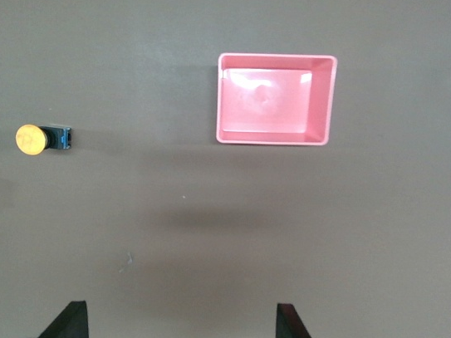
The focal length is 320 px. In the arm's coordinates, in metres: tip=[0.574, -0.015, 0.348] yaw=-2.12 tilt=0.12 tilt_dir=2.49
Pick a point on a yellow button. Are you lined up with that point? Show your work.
Yellow button: pixel (31, 139)
Going straight down, the gripper lands at: (199, 181)
Gap right in the picture ~ -0.212 m
Gap up in the picture ~ 0.072 m
Picture right, in the arm's axes = (cos(yaw), sin(yaw)) = (cos(-2.12), sin(-2.12)) = (-0.522, -0.853)
Picture up, in the arm's axes = (-sin(yaw), cos(yaw)) = (0.853, -0.522)
Move = gap right * picture right + gap up * picture up = -0.212 * (-0.522, -0.853) + 0.072 * (0.853, -0.522) = (0.172, 0.143) m
Goal = tip + move = (0.574, -0.015) + (0.172, 0.143) = (0.746, 0.128) m
Length of the move = sqrt(0.172**2 + 0.143**2) = 0.224 m
Lined up (within 0.02 m)? 0.224 >= 0.02, so no
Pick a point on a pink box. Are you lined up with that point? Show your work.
Pink box: pixel (273, 97)
Going straight down, the gripper lands at: (199, 181)
Gap right in the picture ~ 0.110 m
Gap up in the picture ~ 0.125 m
Picture right, in the arm's axes = (cos(yaw), sin(yaw)) = (cos(-2.12), sin(-2.12)) = (-0.522, -0.853)
Picture up, in the arm's axes = (-sin(yaw), cos(yaw)) = (0.853, -0.522)
Move = gap right * picture right + gap up * picture up = 0.110 * (-0.522, -0.853) + 0.125 * (0.853, -0.522) = (0.049, -0.159) m
Goal = tip + move = (0.574, -0.015) + (0.049, -0.159) = (0.623, -0.174) m
Length of the move = sqrt(0.049**2 + (-0.159)**2) = 0.166 m
Lined up (within 0.02 m)? 0.166 >= 0.02, so no
